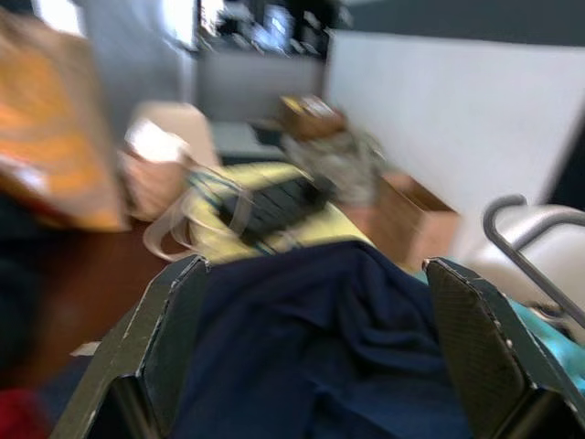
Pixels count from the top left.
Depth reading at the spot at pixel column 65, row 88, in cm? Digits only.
50.2

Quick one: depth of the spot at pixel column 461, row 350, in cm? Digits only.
8.8

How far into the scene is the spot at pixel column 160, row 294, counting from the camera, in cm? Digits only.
8.2

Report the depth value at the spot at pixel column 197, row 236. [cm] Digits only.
59.7

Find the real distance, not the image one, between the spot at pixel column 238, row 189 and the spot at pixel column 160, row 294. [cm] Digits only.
56.8

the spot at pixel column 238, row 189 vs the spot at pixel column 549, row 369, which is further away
spot at pixel column 238, row 189

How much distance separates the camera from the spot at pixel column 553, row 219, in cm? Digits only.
70.2

